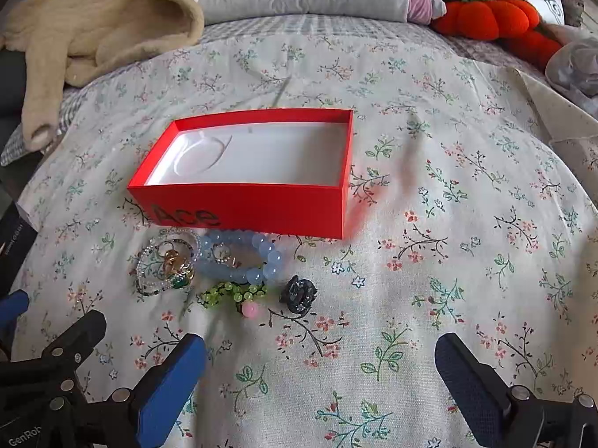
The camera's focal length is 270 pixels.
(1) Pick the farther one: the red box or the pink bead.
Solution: the red box
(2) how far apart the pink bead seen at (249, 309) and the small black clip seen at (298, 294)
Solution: 3.6 cm
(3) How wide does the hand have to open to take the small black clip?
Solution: 2.0 cm
